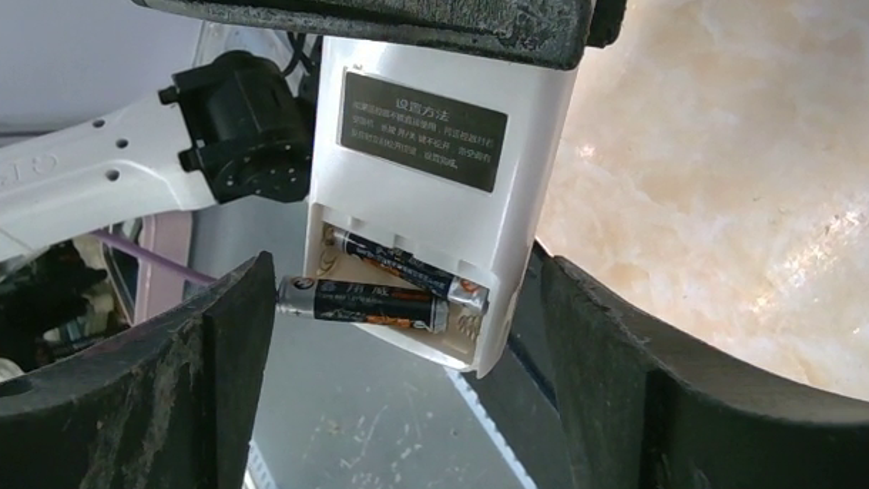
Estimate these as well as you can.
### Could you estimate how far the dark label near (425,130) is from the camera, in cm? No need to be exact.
13 centimeters.

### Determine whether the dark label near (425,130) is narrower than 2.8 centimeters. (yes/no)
Yes.

